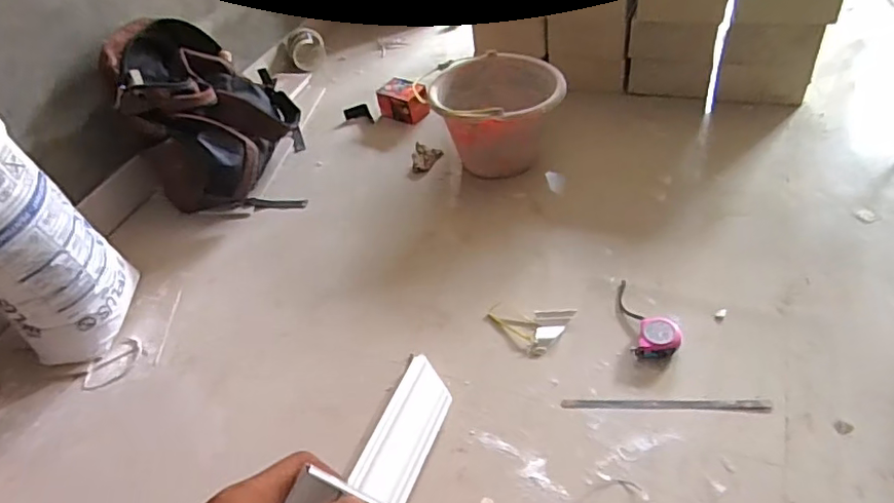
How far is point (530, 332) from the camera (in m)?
1.02
